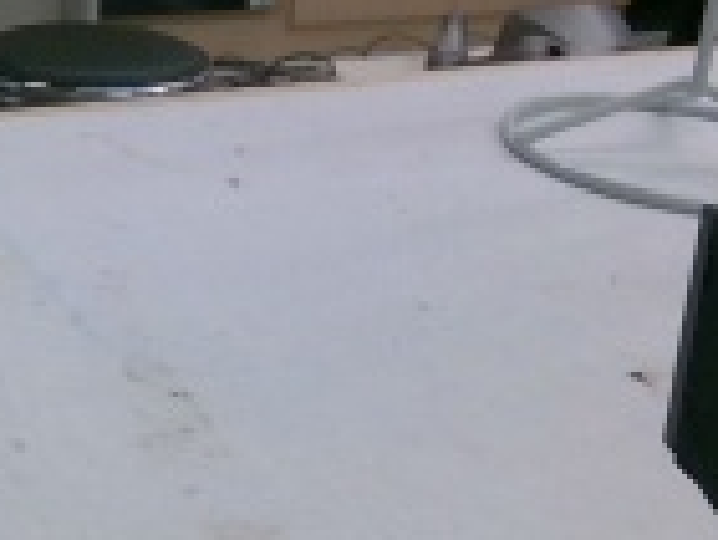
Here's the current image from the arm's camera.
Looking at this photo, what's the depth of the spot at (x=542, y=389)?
28.1 centimeters
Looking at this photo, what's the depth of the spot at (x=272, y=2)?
305.7 centimeters
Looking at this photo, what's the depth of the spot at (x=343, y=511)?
22.6 centimeters
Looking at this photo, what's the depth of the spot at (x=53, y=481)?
22.0 centimeters
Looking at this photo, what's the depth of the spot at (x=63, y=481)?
22.0 centimeters
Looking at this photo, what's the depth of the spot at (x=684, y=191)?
43.2 centimeters
